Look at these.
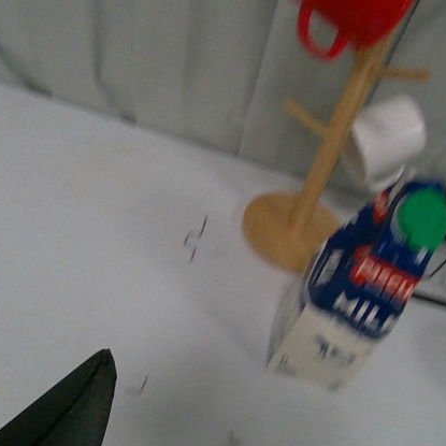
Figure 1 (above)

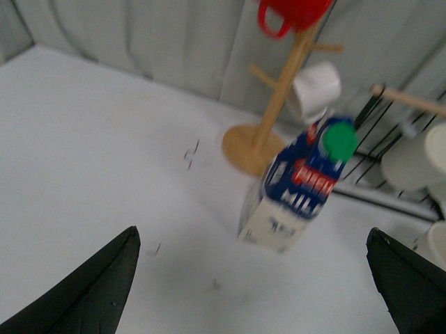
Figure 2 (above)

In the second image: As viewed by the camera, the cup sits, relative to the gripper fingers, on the right.
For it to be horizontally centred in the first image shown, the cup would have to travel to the left.
